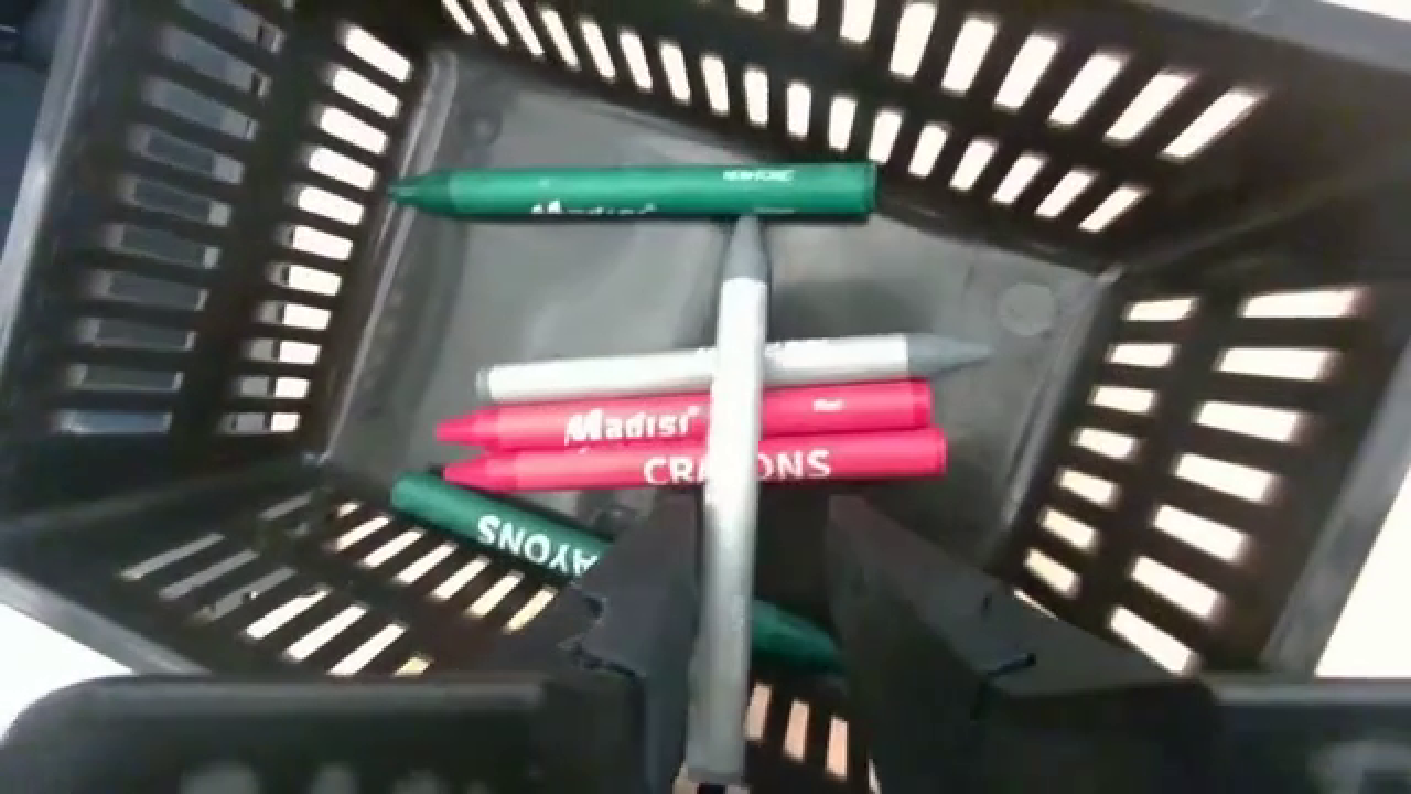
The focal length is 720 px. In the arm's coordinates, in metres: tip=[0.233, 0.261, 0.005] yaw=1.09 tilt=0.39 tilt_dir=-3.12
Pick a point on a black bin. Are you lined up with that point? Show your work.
Black bin: at (267, 287)
Spot straight below the gripper: (778, 506)
Error right in the picture ≈ -0.093 m
Error up in the picture ≈ 0.038 m
Picture right, in the arm's axes = (cos(yaw), sin(yaw)) = (cos(1.09), sin(1.09)) = (0.462, 0.887)
Picture up, in the arm's axes = (-sin(yaw), cos(yaw)) = (-0.887, 0.462)
Move = error right × picture right + error up × picture up = -0.093 × (0.462, 0.887) + 0.038 × (-0.887, 0.462) = (-0.077, -0.065) m
Goal = tip + move = (0.233, 0.261) + (-0.077, -0.065) = (0.156, 0.196) m
Length of the move = √((-0.077)² + (-0.065)²) = 0.101 m
Lined up (within 0.02 m)? 0.101 ≥ 0.02, so no
